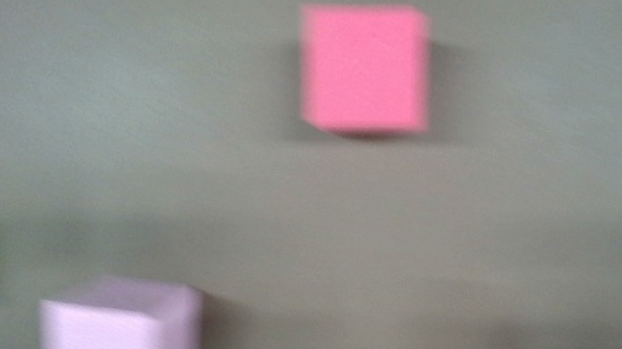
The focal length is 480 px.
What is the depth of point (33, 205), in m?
0.326
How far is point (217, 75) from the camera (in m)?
0.309
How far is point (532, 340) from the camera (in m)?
0.330
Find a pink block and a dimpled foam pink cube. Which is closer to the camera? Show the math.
Pink block: pixel (364, 51), depth ≈ 24.7 cm
Dimpled foam pink cube: pixel (120, 337), depth ≈ 27.1 cm
Comparison: 24.7 < 27.1
Answer: pink block
